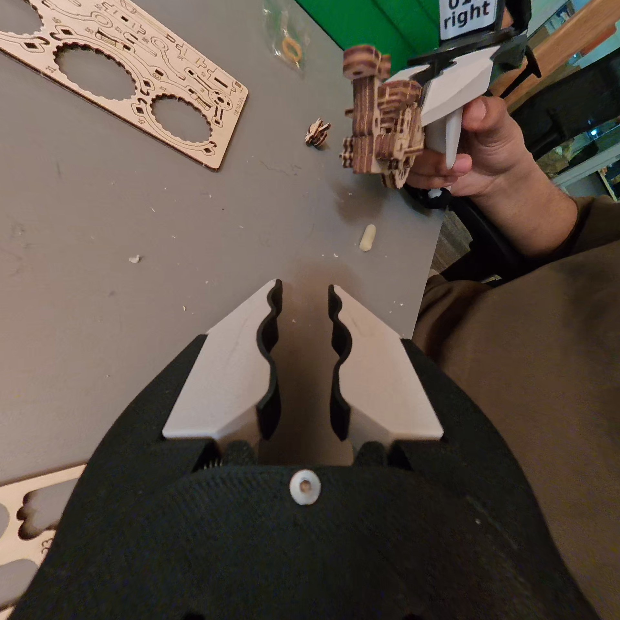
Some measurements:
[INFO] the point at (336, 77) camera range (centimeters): 28.5
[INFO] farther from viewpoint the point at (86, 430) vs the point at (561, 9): point at (561, 9)
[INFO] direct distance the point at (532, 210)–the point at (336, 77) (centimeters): 27.1
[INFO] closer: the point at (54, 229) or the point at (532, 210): point at (54, 229)
